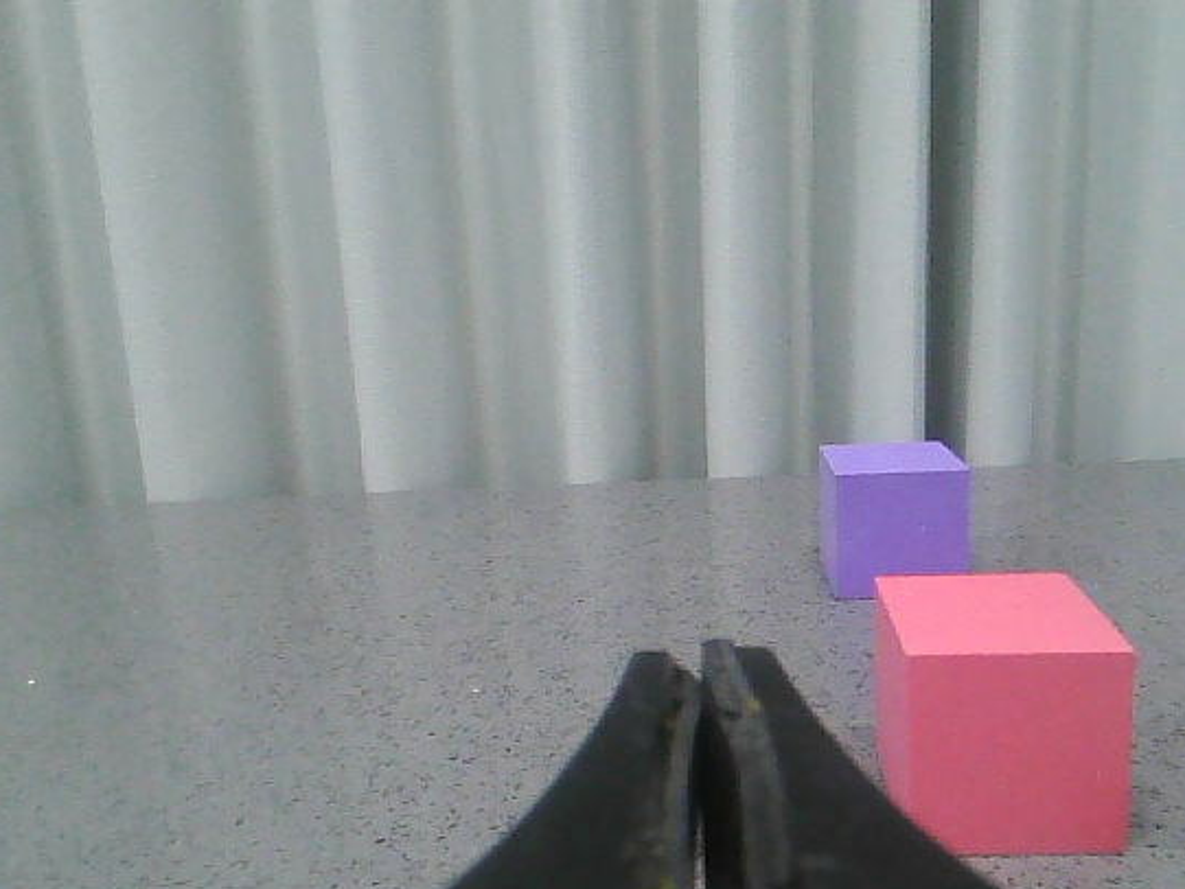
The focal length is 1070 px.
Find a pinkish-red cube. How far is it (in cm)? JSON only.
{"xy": [1004, 673], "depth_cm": 28.6}
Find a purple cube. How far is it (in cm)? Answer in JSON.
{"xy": [896, 498], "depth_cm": 48.2}
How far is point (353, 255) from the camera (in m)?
0.692
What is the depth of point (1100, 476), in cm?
69.3
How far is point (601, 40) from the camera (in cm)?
67.2
